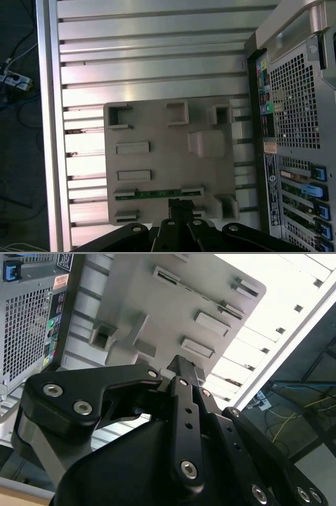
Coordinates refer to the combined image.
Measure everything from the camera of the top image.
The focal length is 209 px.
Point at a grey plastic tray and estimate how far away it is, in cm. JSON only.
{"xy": [163, 160], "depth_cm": 35.1}
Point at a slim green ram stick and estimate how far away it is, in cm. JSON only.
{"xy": [158, 194], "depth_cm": 34.5}
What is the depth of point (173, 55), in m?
0.37
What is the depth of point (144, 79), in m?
0.36
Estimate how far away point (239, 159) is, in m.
0.36
